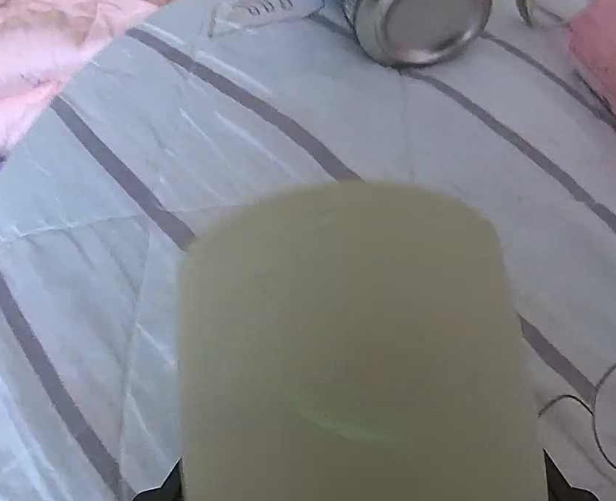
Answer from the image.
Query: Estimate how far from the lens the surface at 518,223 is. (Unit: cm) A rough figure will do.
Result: 15 cm.
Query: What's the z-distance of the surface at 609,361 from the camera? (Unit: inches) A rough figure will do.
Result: 5 in.
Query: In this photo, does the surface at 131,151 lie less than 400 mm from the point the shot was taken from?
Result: Yep.
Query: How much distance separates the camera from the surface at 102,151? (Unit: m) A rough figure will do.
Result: 0.18 m.
